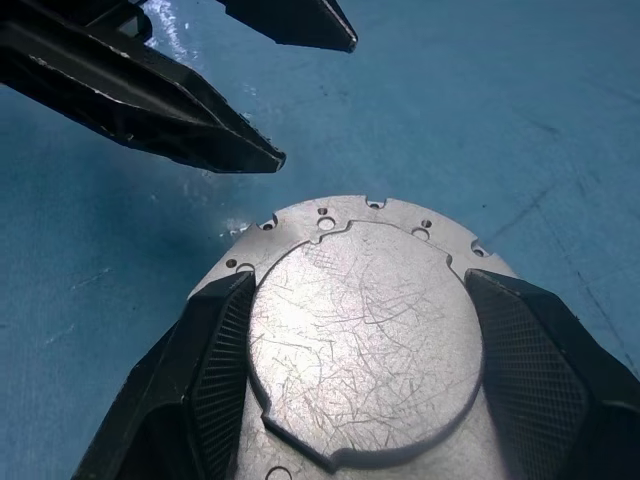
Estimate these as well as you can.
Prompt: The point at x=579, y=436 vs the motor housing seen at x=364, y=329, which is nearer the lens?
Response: The point at x=579, y=436 is closest.

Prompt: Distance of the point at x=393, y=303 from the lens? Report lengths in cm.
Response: It's 9 centimetres away.

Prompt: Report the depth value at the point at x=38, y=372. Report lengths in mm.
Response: That's 121 millimetres.

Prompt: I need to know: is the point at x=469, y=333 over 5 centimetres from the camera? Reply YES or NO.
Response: YES

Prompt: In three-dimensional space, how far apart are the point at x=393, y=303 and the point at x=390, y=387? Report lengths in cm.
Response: My estimate is 2 centimetres.

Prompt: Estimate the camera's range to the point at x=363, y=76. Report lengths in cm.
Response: The camera is 21 centimetres from the point at x=363, y=76.

